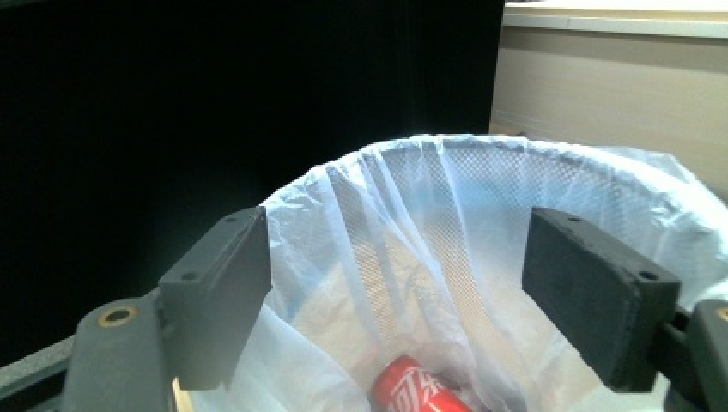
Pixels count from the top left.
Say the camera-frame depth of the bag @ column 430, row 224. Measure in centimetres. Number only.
29.1
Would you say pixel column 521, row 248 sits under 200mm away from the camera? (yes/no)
no
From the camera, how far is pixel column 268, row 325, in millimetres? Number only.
202
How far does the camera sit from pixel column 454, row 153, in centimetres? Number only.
26.5
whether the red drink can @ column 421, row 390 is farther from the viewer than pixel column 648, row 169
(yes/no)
yes
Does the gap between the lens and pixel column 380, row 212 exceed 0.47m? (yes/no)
no
